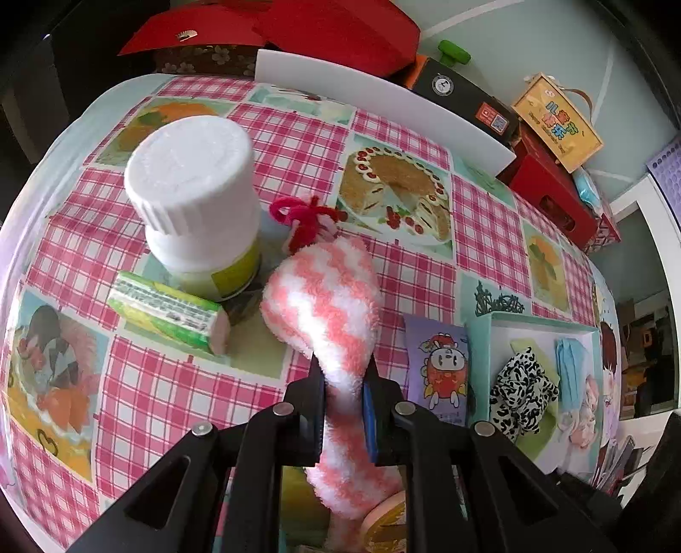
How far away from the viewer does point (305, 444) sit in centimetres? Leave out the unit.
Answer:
6.7
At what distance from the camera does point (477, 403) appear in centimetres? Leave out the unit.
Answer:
15.8
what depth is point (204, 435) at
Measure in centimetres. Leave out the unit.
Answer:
6.2
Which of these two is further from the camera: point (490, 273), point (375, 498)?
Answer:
point (490, 273)
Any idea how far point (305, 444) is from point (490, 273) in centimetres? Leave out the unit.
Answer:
23.6
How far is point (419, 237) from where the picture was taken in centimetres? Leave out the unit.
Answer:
21.3
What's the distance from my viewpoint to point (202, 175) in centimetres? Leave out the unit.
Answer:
6.9
